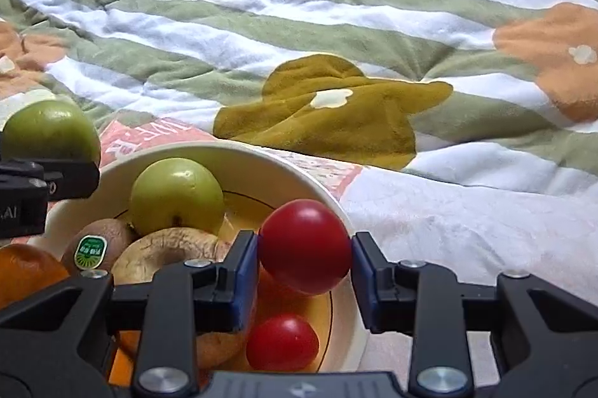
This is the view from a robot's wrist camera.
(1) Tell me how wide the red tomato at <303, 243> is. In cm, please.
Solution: Approximately 3.0 cm.
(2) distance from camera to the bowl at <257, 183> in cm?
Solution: Approximately 28.3 cm.
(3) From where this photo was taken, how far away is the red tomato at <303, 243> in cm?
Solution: Approximately 13.9 cm.
